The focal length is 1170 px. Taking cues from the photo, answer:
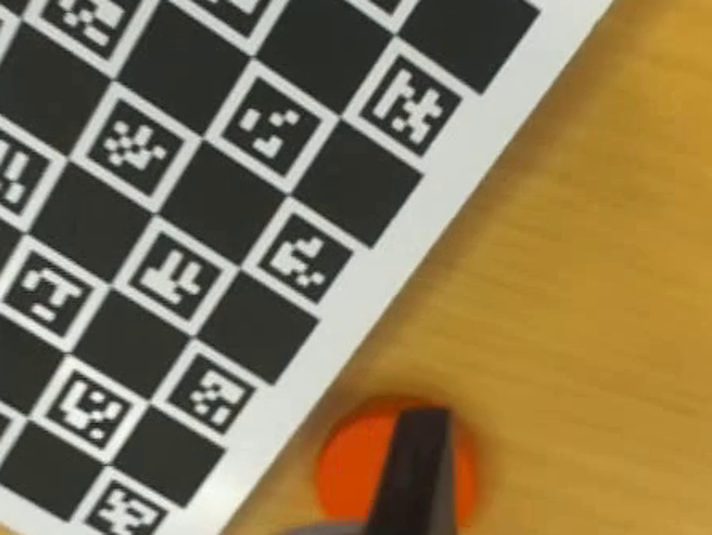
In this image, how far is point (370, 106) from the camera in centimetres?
23.3

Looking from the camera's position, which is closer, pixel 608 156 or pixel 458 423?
pixel 608 156

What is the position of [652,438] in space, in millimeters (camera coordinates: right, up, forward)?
(68, -40, 265)

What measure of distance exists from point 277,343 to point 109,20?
7.3 centimetres

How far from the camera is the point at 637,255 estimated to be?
0.822 feet

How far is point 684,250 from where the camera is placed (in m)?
0.248

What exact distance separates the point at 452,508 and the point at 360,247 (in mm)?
110

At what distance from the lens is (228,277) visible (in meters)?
0.254

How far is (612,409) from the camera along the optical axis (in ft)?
0.865

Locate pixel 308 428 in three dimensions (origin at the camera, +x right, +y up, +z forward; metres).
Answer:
(-0.010, -0.037, 0.276)

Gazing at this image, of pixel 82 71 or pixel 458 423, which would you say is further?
pixel 458 423

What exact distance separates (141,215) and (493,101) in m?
0.077

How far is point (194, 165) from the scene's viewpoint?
246 mm

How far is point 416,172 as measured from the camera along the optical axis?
237 millimetres

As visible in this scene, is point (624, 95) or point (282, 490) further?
point (282, 490)

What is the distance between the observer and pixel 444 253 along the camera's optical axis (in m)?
0.258

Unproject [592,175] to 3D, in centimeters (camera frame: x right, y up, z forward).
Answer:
(5.1, 2.0, 24.7)

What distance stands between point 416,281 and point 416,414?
4.39 inches

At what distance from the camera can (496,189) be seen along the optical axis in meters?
0.251

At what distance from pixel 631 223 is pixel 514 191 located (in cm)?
2.6

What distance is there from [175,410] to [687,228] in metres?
0.120
